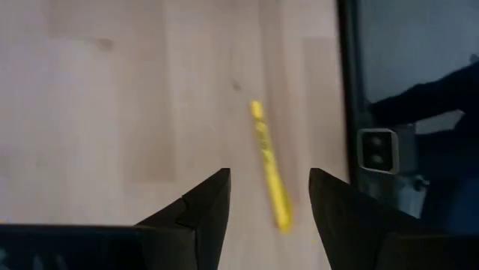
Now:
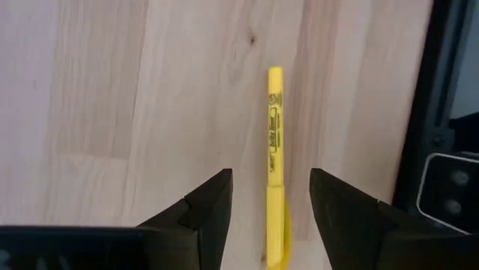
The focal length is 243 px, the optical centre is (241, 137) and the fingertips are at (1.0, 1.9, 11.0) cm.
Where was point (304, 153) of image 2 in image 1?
[285, 149]
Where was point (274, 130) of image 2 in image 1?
[264, 140]
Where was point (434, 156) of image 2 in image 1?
[362, 132]
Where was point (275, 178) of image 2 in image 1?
[270, 167]
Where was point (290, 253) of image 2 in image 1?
[292, 214]
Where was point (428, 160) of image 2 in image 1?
[359, 135]
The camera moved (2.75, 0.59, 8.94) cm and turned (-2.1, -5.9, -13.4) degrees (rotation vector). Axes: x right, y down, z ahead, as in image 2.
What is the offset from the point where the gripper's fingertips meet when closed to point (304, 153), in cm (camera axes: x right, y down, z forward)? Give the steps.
In image 1: (285, 149)
Lens distortion: small
Corrected for the turn = (285, 149) rotated by (2.1, 5.9, 13.4) degrees = (308, 153)
Parallax in x = 308 - 304 = 4 px, too small to triangulate
Depth ~ 17.2 cm
Right of the camera = (x - centre x) * depth / focal length = (304 - 241) * 17.2 / 243 = 4.5 cm
Down from the camera = (y - centre y) * depth / focal length = (153 - 137) * 17.2 / 243 = 1.1 cm
From the fingertips = (right, down, depth) - fingertips = (4.5, 1.1, 17.2) - (1.0, 1.9, 11.0) = (3.5, -0.8, 6.2) cm
Is that point where the fingertips would close? no
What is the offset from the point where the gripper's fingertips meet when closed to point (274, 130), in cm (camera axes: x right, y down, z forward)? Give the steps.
In image 1: (264, 140)
Lens distortion: small
Corrected for the turn = (264, 140) rotated by (2.1, 5.9, 13.4) degrees = (289, 139)
Parallax in x = 289 - 274 = 15 px
Pixels from centre = 289 - 241 = 48 px
Depth = (focal length * move right - pixels from centre * move ahead) / parallax = (243 * 2.75 - 48 * 8.94) / 15 = (668.25 - 429.12) / 15 = 239.13 / 15 = 15.9 cm
Right of the camera = (x - centre x) * depth / focal length = (274 - 241) * 15.9 / 243 = 2.2 cm
Down from the camera = (y - centre y) * depth / focal length = (130 - 137) * 15.9 / 243 = -0.5 cm
From the fingertips = (right, down, depth) - fingertips = (2.2, -0.5, 15.9) - (1.0, 1.9, 11.0) = (1.2, -2.4, 4.9) cm
Is that point where the fingertips would close? no
